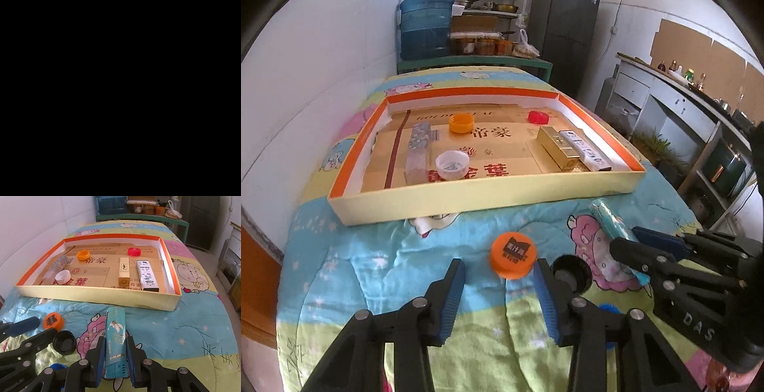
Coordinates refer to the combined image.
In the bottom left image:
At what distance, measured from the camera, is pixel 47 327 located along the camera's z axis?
0.13 metres

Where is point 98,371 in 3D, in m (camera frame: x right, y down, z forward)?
(-0.015, 0.053, 0.067)

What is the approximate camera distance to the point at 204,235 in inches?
56.93

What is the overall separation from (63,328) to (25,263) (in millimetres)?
295

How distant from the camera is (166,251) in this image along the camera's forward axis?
0.22m

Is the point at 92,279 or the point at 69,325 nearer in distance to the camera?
the point at 69,325

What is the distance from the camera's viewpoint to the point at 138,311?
15.4 cm

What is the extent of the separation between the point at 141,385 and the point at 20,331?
165 mm

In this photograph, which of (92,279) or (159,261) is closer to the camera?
(92,279)

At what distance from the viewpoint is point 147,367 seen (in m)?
0.07

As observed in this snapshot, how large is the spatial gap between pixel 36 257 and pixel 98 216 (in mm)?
770

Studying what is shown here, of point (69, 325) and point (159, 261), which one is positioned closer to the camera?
point (69, 325)

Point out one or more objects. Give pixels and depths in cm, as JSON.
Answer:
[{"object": "white box", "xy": [147, 274], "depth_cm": 19.0}, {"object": "long teal box", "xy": [116, 341], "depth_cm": 11.2}, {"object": "black cap", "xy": [64, 345], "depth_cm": 12.0}, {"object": "patterned blanket", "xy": [185, 331], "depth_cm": 13.2}, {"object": "shallow orange-rimmed tray", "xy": [98, 298], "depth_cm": 15.7}, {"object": "blue cap", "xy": [56, 366], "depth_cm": 9.2}]

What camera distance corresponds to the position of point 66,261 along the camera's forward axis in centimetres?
24.3

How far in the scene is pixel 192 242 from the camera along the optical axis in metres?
1.61

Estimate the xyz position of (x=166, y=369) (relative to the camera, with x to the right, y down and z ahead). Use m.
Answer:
(0.034, 0.053, 0.067)

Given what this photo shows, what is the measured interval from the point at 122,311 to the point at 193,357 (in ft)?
0.35

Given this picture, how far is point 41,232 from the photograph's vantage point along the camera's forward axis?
313mm
